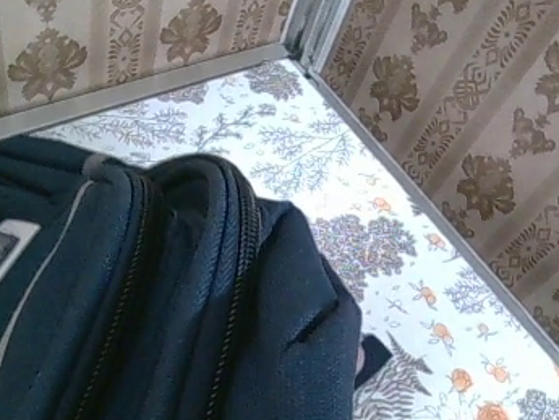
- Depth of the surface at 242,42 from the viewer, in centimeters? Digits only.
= 67.8
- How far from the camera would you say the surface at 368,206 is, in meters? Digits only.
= 0.579
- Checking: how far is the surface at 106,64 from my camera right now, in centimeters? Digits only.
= 58.1
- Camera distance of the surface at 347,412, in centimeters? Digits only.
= 9.1
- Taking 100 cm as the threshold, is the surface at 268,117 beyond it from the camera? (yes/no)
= No.
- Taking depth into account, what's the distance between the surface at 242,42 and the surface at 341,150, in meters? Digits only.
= 0.164
